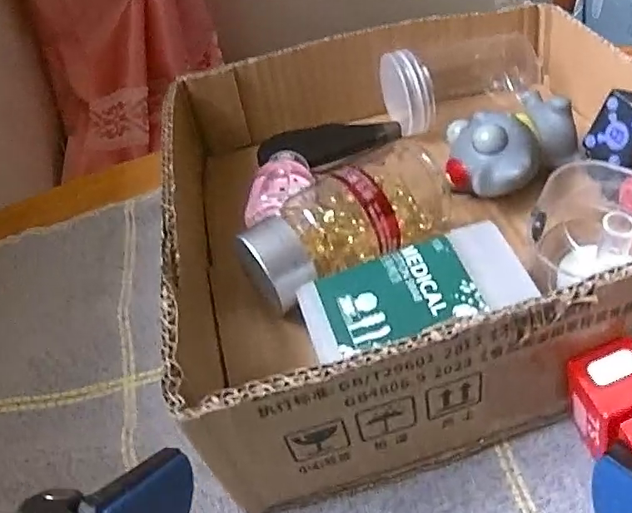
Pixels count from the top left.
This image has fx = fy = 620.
Determine whether the point at (609, 320) is positioned farther from the camera than the point at (456, 214).
[A] Yes
[B] No
Answer: [B] No
Determine whether the point at (212, 202) is positioned farther from the camera than the point at (514, 490).
[A] Yes
[B] No
Answer: [A] Yes
How far from the camera would you say the point at (522, 412) is?
[A] 88.9cm
[B] 22.0cm
[C] 44.2cm
Answer: [B] 22.0cm
Distance of the point at (212, 202) relative to the point at (543, 471)?
[A] 23.3cm
[B] 14.3cm
[C] 8.7cm
[D] 38.1cm
Answer: [A] 23.3cm
Estimate the camera's range to the point at (543, 471).
[A] 47.3cm
[B] 4.8cm
[C] 10.3cm
[D] 22.1cm
Answer: [D] 22.1cm
Checking: how far is the point at (569, 500) from my camera right now?
[A] 36.4cm
[B] 20.9cm
Answer: [B] 20.9cm
If you stretched a string from the point at (522, 412) straight to the point at (609, 320), how long would it be?
[A] 8.2cm
[B] 13.2cm
[C] 3.1cm
[D] 5.1cm
Answer: [D] 5.1cm
